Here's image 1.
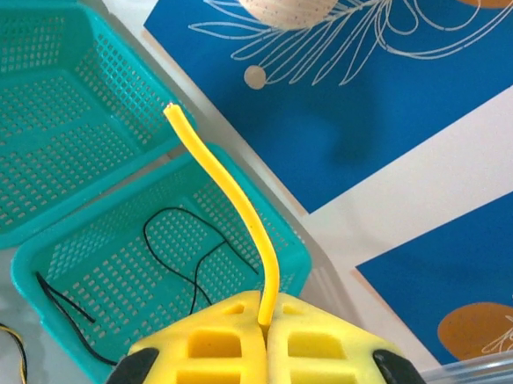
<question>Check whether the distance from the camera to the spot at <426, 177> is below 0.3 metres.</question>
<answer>no</answer>
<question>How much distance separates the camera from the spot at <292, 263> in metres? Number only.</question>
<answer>0.566</answer>
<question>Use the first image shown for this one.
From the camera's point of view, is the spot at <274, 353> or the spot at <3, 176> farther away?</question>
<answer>spot at <3, 176></answer>
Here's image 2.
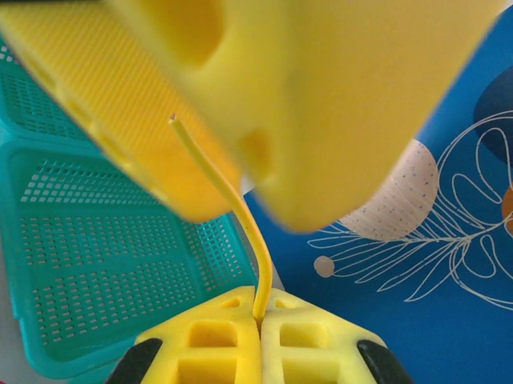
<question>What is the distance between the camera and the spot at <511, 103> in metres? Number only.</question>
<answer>0.397</answer>
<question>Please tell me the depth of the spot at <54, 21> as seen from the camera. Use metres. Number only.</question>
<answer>0.070</answer>
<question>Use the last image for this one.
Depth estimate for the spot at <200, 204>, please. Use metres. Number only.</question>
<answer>0.082</answer>
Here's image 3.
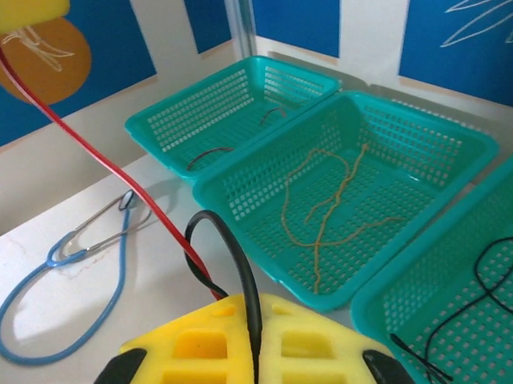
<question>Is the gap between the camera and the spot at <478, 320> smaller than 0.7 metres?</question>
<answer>yes</answer>
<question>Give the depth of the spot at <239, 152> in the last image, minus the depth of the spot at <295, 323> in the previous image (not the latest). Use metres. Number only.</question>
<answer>0.441</answer>
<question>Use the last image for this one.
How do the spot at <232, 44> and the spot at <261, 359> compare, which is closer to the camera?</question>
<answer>spot at <261, 359></answer>
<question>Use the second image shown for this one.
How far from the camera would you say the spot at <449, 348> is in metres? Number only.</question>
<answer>0.416</answer>
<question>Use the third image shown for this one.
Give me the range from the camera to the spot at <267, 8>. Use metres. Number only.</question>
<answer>0.722</answer>
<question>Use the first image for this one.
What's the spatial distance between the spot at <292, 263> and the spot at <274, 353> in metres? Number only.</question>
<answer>0.513</answer>
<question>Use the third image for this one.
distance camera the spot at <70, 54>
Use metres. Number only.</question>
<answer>0.601</answer>
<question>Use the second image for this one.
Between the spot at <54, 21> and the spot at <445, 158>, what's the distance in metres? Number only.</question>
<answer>0.478</answer>
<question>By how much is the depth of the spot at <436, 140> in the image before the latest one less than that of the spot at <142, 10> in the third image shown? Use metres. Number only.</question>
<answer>0.204</answer>
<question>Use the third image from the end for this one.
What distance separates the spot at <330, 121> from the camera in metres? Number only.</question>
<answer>0.509</answer>
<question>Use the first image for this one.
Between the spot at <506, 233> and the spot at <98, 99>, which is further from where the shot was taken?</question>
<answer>spot at <98, 99></answer>
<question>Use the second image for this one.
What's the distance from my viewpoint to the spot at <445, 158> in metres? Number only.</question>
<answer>0.433</answer>
